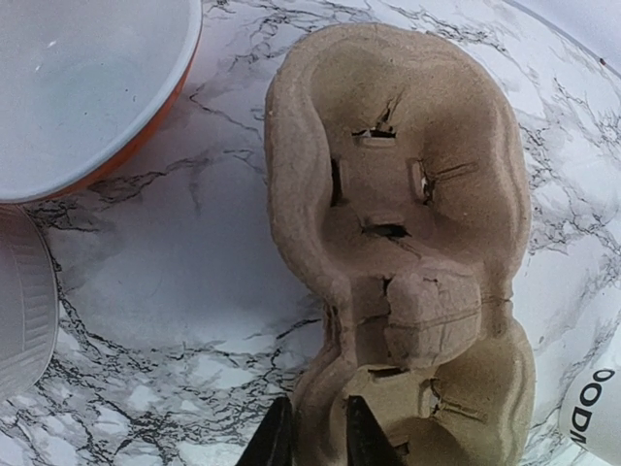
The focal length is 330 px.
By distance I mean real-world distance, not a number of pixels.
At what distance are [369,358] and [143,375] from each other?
0.10 m

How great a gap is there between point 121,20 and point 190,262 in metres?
0.12

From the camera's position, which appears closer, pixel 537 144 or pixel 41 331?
pixel 41 331

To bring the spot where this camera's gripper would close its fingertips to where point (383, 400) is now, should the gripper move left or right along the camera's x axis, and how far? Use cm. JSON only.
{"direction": "right", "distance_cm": 3.1}

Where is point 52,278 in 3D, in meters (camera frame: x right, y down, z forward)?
(-0.124, 0.018, 0.119)

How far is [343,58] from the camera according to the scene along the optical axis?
107mm

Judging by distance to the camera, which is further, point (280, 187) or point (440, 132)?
point (440, 132)

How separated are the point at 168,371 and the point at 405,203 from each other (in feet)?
0.43

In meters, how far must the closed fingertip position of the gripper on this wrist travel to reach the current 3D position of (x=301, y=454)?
0.02

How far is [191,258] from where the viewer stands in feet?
0.45

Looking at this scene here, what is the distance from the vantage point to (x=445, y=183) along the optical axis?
0.14m

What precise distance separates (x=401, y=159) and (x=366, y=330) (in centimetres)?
8.4

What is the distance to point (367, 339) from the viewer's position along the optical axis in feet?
0.32

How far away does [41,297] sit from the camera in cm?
11.4

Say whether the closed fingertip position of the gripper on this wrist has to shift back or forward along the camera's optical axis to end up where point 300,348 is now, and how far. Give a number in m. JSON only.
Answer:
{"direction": "forward", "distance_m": 0.053}

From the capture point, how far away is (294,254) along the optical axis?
0.298ft

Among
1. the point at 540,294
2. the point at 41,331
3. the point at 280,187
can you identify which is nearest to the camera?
the point at 280,187

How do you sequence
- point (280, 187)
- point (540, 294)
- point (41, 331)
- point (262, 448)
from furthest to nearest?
point (540, 294)
point (41, 331)
point (280, 187)
point (262, 448)

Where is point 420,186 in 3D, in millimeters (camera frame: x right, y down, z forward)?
(48, -24, 145)

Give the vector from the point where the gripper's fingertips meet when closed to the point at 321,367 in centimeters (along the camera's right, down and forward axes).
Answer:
(0.1, -1.4, 0.1)

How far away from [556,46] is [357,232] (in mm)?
292

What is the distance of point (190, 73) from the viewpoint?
5.64 inches

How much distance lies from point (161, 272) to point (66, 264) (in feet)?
0.17

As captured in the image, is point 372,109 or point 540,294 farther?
point 540,294

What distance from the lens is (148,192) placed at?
13.6cm

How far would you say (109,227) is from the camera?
0.13 m

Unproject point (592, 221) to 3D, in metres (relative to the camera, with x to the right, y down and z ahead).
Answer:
(0.228, -0.014, 0.204)
